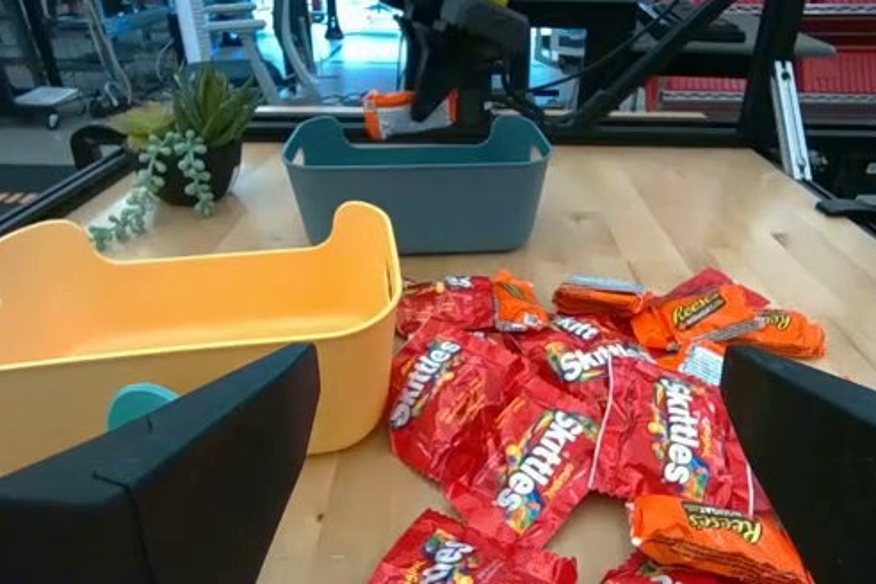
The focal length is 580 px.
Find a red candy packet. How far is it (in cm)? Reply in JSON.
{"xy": [515, 485], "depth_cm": 25.3}
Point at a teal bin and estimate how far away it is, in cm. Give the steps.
Pixel: (456, 193)
Opposite edges: (292, 185), (542, 185)
Span in the image = 542 - 292 = 250 px
Actual span ≈ 18.2 cm
Distance = focal length × actual span / span in the image = 580 × 18.2 / 250 = 42.2 cm
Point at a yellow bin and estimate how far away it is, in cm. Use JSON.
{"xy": [52, 324], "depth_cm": 32.0}
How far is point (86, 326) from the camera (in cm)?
33.7
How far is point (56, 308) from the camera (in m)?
0.321
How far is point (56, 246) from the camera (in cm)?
31.8
